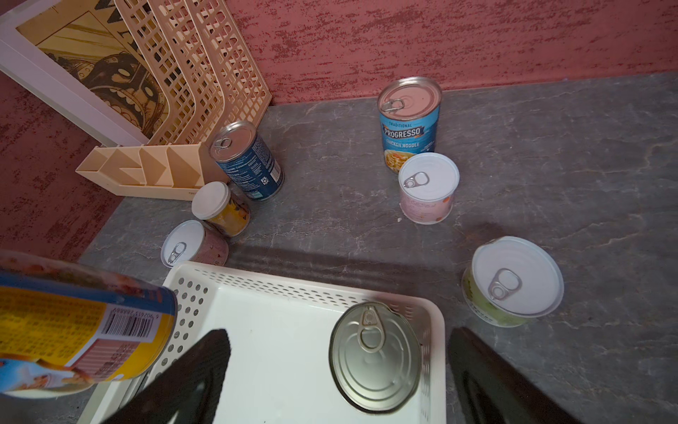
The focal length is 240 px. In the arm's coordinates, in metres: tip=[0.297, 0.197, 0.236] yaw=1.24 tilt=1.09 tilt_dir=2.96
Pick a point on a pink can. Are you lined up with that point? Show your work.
Pink can: pixel (429, 172)
Spot straight below the gripper: (377, 364)
Error right in the image ≈ 0.083 m
Error up in the image ≈ 0.207 m
Image right, in the arm's axes = (cos(yaw), sin(yaw)) = (cos(1.24), sin(1.24)) = (0.325, 0.946)
Image up, in the arm's axes = (-sin(yaw), cos(yaw)) = (-0.946, 0.325)
Move = error right × image right + error up × image up = 0.083 × (0.325, 0.946) + 0.207 × (-0.946, 0.325) = (-0.169, 0.146) m
New position = tip + move = (0.297, 0.197) + (-0.169, 0.146) = (0.128, 0.343) m
Distance to move = √((-0.169)² + 0.146²) = 0.223 m
Lined up (within 0.02 m)? 0.223 ≥ 0.02, so no
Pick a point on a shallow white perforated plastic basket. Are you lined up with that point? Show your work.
Shallow white perforated plastic basket: pixel (279, 315)
Spot straight below the gripper: (377, 364)
Error right in the image ≈ -0.146 m
Error up in the image ≈ 0.061 m
Image right, in the arm's axes = (cos(yaw), sin(yaw)) = (cos(1.24), sin(1.24)) = (0.325, 0.946)
Image up, in the arm's axes = (-sin(yaw), cos(yaw)) = (-0.946, 0.325)
Move = error right × image right + error up × image up = -0.146 × (0.325, 0.946) + 0.061 × (-0.946, 0.325) = (-0.105, -0.118) m
New position = tip + move = (0.297, 0.197) + (-0.105, -0.118) = (0.192, 0.079) m
Distance to move = √((-0.105)² + (-0.118)²) = 0.158 m
Lined up (within 0.02 m)? 0.158 ≥ 0.02, so no
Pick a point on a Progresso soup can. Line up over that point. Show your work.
Progresso soup can: pixel (408, 102)
Spot straight below the gripper: (377, 364)
Error right in the image ≈ 0.071 m
Error up in the image ≈ 0.287 m
Image right, in the arm's axes = (cos(yaw), sin(yaw)) = (cos(1.24), sin(1.24)) = (0.325, 0.946)
Image up, in the arm's axes = (-sin(yaw), cos(yaw)) = (-0.946, 0.325)
Move = error right × image right + error up × image up = 0.071 × (0.325, 0.946) + 0.287 × (-0.946, 0.325) = (-0.248, 0.160) m
New position = tip + move = (0.297, 0.197) + (-0.248, 0.160) = (0.049, 0.357) m
Distance to move = √((-0.248)² + 0.160²) = 0.295 m
Lined up already (within 0.02 m)? 0.295 ≥ 0.02, so no
